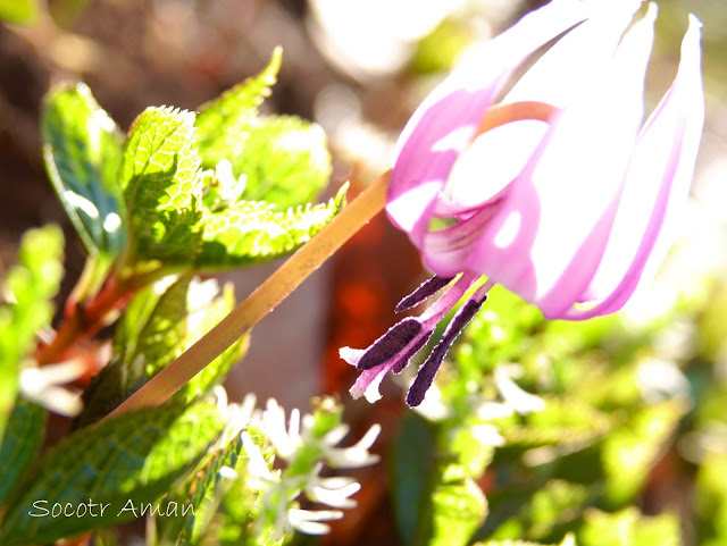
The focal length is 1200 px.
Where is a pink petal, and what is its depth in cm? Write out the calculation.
Pixel: (569, 189)
Opposite edges: (519, 293), (653, 11)
Apparent span = √((653 - 519)² + (293 - 11)²) = 312 px
True span ≈ 3.8 cm
Depth = focal length · true span / apparent span = 1200 · 3.8 / 312 = 14.6 cm
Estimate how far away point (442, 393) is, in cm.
21.8
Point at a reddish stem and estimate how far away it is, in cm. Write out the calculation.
Pixel: (85, 320)
Opposite edges: (38, 363), (125, 284)
Apparent span = √((125 - 38)² + (363 - 284)²) = 118 px
True span ≈ 1.8 cm
Depth = focal length · true span / apparent span = 1200 · 1.8 / 118 = 18.3 cm
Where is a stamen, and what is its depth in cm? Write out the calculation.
Pixel: (443, 350)
Opposite edges: (408, 403), (487, 283)
Apparent span = √((487 - 408)² + (403 - 283)²) = 144 px
True span ≈ 2.0 cm
Depth = focal length · true span / apparent span = 1200 · 2.0 / 144 = 16.7 cm
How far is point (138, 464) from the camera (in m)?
0.161
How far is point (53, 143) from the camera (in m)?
0.186
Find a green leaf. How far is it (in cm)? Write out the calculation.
Pixel: (84, 167)
Opposite edges: (66, 83), (109, 260)
Apparent span = √((109 - 66)² + (260 - 83)²) = 182 px
True span ≈ 2.8 cm
Depth = focal length · true span / apparent span = 1200 · 2.8 / 182 = 18.5 cm
